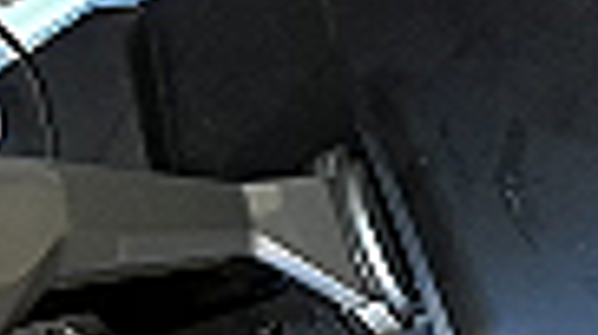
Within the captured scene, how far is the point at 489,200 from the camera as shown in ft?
1.246

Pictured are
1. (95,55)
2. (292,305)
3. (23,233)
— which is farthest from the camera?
(95,55)

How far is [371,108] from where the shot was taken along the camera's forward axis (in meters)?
0.428

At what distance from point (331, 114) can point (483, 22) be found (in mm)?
133

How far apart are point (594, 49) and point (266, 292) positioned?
269mm

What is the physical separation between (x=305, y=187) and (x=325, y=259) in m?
0.039

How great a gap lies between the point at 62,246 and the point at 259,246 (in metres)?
0.116

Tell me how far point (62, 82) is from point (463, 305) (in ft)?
1.386

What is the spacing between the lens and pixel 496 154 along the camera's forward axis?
0.385 meters

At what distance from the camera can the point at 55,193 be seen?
0.500 ft

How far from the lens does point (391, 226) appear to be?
36.1cm

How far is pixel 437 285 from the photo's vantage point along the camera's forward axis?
1.235 ft

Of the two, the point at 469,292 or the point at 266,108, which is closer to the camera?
the point at 469,292

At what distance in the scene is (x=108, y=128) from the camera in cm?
52.6

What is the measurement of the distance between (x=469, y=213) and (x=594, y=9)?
0.155 m

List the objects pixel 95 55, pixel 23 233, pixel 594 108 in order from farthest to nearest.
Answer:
pixel 95 55
pixel 594 108
pixel 23 233

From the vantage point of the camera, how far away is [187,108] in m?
0.535

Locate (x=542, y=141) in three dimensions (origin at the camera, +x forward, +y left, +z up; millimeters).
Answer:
(375, -159, 17)

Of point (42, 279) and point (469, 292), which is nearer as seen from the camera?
point (42, 279)

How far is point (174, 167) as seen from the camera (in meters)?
0.516

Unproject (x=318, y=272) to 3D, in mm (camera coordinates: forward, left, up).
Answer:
(279, -10, -52)

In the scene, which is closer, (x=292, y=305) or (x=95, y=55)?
(x=292, y=305)

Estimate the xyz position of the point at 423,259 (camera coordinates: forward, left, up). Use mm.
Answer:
(361, -80, -59)
